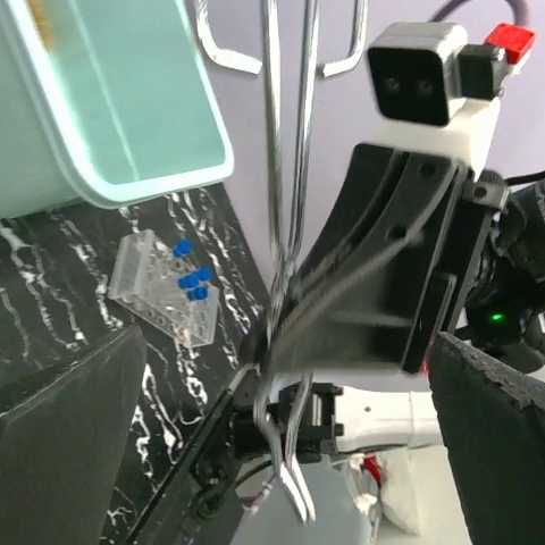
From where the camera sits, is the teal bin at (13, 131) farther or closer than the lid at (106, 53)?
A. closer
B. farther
A

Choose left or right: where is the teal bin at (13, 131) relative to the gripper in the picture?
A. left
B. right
A

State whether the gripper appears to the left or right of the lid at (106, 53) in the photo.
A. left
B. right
B

